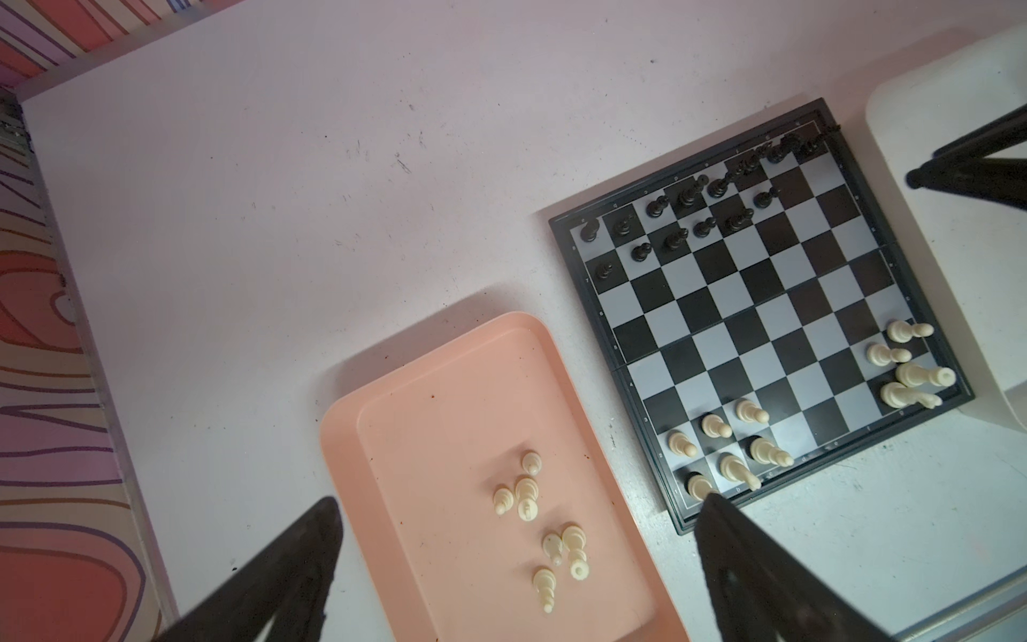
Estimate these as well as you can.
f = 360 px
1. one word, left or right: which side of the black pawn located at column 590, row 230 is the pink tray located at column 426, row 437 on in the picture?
Left
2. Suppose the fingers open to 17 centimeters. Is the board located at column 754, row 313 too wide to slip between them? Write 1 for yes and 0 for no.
1
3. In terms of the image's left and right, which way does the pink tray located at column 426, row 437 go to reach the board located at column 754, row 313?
Right
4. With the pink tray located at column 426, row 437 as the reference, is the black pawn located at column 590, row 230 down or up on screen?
Up
